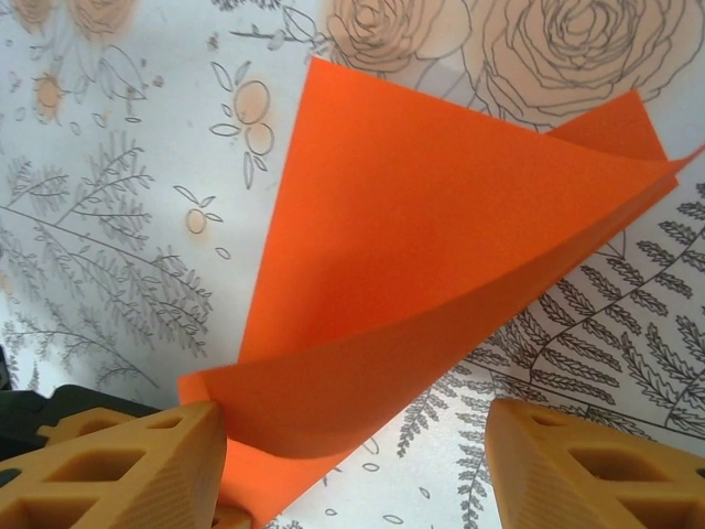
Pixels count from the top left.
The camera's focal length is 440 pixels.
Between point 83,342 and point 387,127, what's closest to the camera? point 387,127
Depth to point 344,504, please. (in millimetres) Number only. 128
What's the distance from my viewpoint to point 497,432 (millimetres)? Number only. 89
